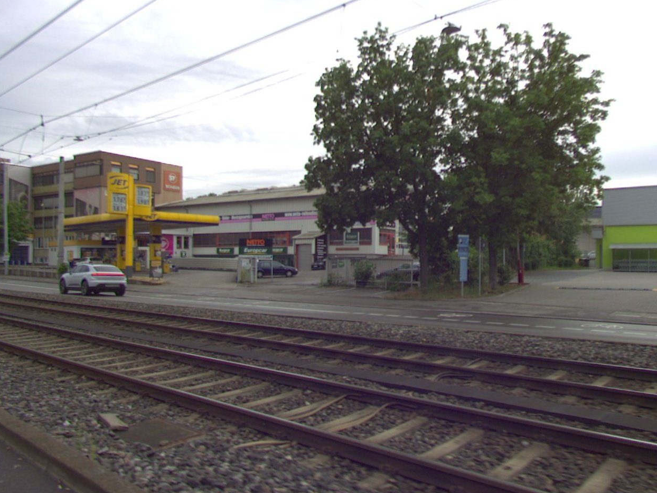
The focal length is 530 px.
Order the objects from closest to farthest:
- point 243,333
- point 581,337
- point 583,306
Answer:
1. point 581,337
2. point 243,333
3. point 583,306

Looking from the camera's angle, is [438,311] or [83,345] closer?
[83,345]

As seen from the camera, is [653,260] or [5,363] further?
[653,260]

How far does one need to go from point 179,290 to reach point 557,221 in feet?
101

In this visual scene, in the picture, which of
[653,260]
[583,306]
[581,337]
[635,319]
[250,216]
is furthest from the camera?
[250,216]

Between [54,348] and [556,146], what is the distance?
813 inches

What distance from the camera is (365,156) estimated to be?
22242mm

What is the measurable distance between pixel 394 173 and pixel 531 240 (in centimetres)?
1057

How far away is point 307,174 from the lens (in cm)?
2374

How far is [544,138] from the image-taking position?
22.5 meters

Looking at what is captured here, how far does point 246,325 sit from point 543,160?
47.7ft

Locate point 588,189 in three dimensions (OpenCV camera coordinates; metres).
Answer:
(11.74, -2.50, 22.96)

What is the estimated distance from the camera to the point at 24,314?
743 inches

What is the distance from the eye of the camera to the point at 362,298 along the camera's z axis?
2626cm

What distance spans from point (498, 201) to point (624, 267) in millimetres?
31439

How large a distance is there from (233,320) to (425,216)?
12922 mm

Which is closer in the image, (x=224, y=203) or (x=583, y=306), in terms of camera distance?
(x=583, y=306)

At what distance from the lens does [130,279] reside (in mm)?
27260

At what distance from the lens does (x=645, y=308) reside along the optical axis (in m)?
17.2

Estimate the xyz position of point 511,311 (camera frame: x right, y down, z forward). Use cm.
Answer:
(638, 221, 1789)

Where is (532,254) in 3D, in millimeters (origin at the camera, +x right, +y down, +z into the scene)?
(21144, 861, 52998)

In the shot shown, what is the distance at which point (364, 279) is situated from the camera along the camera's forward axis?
32.6 m

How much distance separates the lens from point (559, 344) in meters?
8.90
